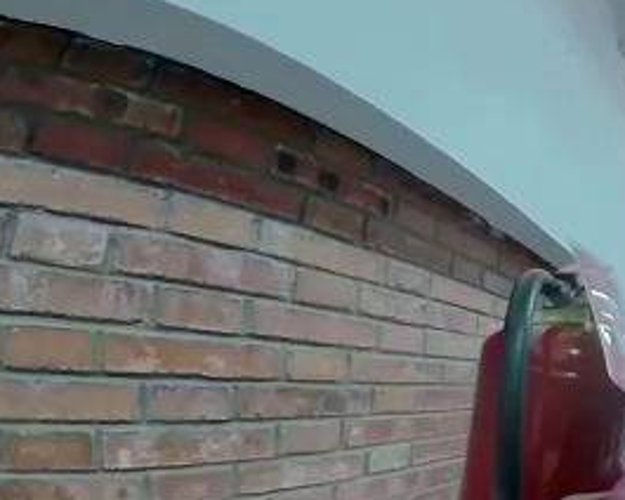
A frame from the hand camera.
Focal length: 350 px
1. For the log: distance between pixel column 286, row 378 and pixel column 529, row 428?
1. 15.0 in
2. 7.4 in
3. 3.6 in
1.
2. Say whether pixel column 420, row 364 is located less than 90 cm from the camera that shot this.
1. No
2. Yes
2.
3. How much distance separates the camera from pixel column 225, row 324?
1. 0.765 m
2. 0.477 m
2.
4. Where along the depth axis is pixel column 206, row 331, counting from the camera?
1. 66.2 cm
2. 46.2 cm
2.
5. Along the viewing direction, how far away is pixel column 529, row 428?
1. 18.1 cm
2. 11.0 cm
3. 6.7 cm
1.
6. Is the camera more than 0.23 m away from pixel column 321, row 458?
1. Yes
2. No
1.
